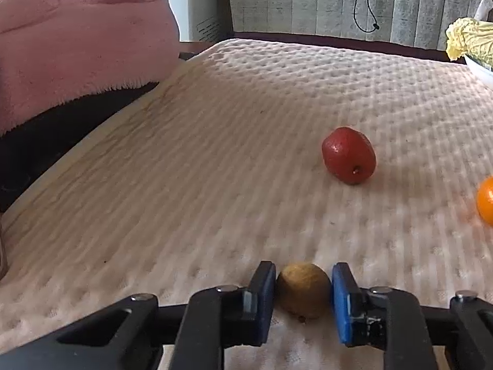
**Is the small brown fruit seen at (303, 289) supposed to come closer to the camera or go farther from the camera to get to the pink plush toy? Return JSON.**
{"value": "farther"}

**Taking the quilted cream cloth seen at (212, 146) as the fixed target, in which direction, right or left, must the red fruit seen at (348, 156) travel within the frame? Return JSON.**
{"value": "left"}

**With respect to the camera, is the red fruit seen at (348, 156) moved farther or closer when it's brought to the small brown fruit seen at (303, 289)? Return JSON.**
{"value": "closer"}

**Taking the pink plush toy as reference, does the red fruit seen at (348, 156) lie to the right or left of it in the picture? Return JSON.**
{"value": "right"}

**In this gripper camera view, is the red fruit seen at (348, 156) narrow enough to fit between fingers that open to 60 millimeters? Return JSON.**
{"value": true}

